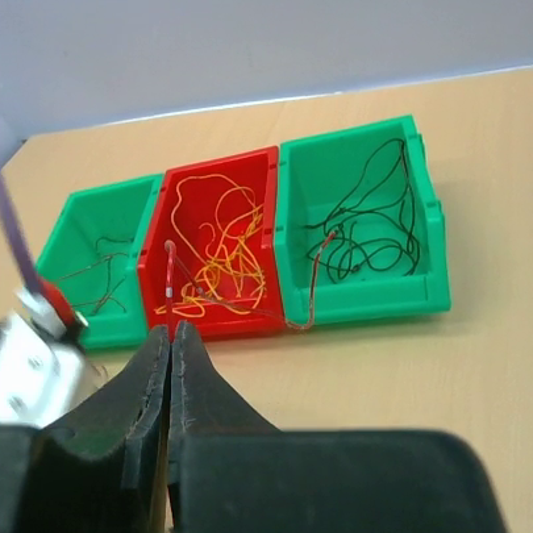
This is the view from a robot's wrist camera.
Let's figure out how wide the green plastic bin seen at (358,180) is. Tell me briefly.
Maybe 11.9 cm.
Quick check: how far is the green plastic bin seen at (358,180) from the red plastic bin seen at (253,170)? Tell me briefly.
I'd say 10.0 cm.
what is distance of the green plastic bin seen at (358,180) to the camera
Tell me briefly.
About 49.1 cm.
